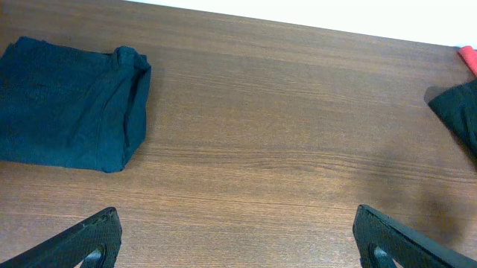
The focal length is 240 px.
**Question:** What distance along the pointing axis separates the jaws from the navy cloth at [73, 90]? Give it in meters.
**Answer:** 0.322 meters or so.

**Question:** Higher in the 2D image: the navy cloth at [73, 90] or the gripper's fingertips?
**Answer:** In the 2D image, the navy cloth at [73, 90] appears higher than the gripper's fingertips.

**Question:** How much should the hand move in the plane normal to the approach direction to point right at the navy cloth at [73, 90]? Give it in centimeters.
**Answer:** Move the gripper 27.9 centimeters to the left and 3.9 centimeters down.

